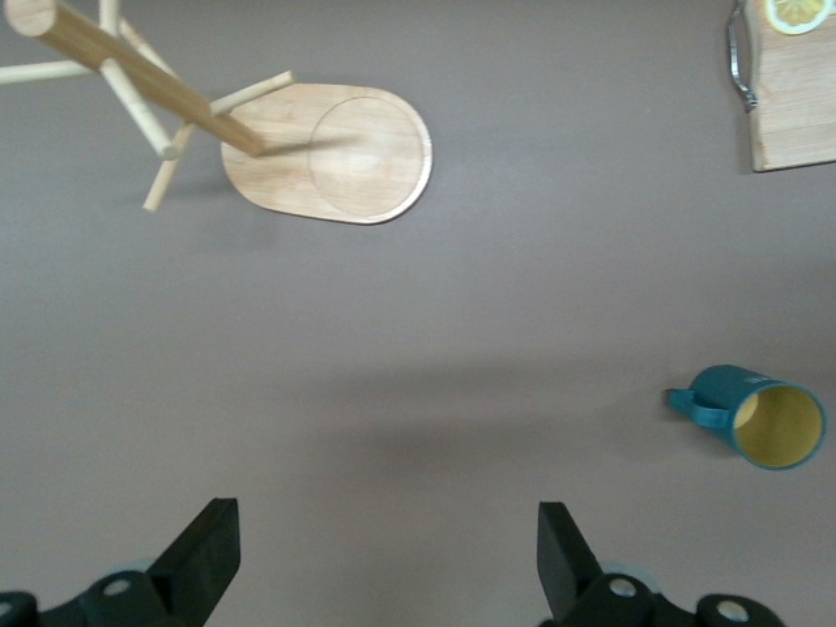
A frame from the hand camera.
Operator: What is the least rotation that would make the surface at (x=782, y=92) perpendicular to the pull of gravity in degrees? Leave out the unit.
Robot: 3
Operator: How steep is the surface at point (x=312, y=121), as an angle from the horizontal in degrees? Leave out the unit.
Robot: 2
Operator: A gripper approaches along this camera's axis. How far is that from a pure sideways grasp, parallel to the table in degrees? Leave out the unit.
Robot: 83
